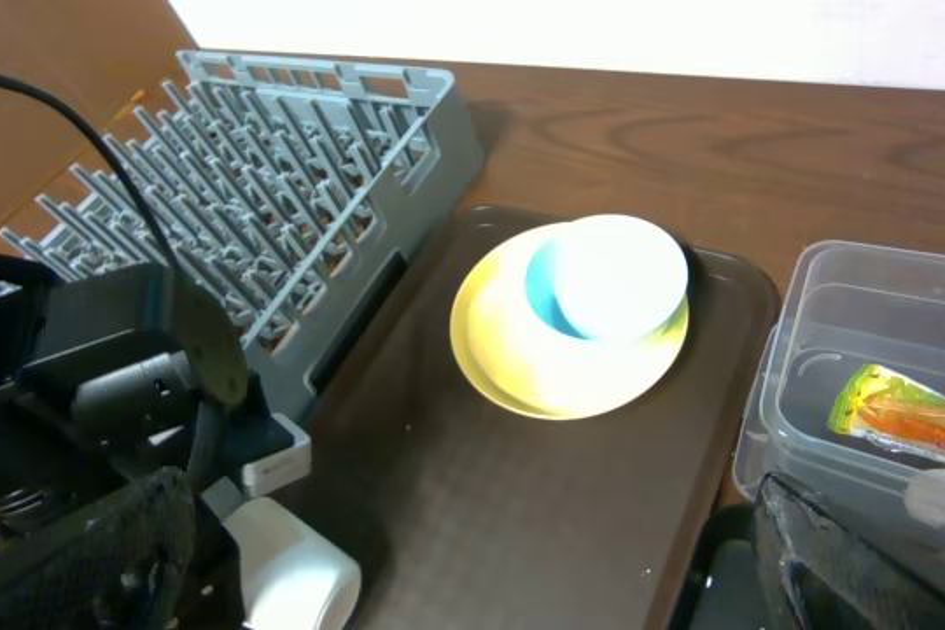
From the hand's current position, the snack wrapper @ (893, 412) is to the right.
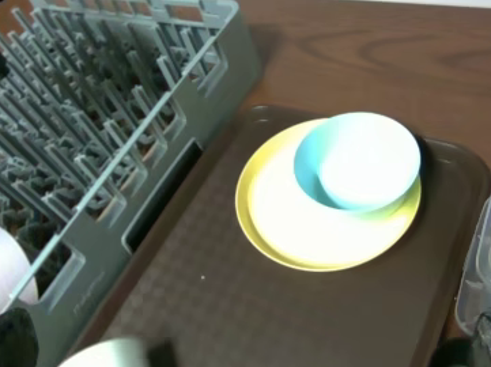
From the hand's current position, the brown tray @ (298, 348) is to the right.
